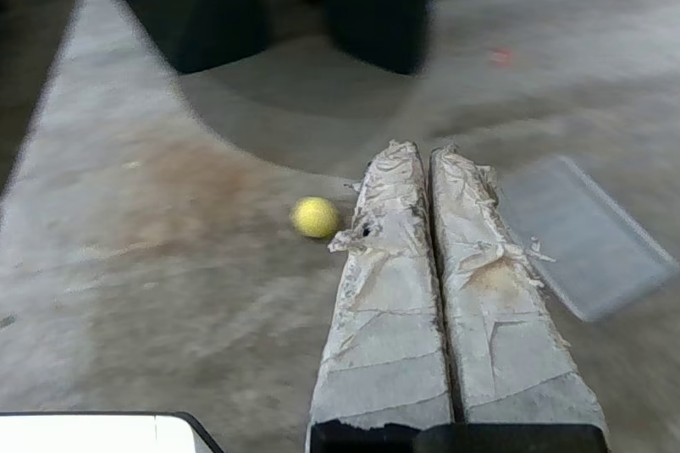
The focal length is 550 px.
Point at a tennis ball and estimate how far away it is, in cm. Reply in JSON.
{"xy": [314, 216], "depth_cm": 88.8}
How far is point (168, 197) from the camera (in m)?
1.013
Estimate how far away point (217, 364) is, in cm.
80.0
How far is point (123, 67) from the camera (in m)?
1.276
